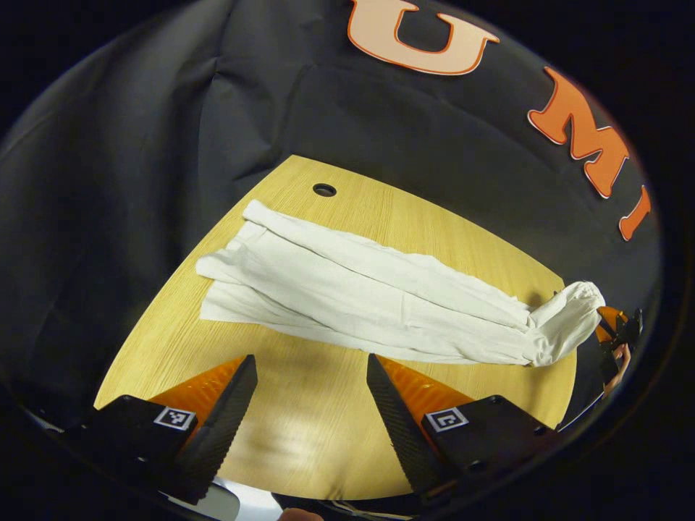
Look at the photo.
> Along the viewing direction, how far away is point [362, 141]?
Roughly 53.8 cm.
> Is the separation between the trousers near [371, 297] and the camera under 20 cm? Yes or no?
No.
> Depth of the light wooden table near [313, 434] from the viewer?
Roughly 20.2 cm.
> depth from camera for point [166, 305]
Roughly 24.3 cm.
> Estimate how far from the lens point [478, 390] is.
Roughly 29.9 cm.
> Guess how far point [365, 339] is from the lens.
Roughly 30.8 cm.
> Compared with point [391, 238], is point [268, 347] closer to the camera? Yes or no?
Yes.
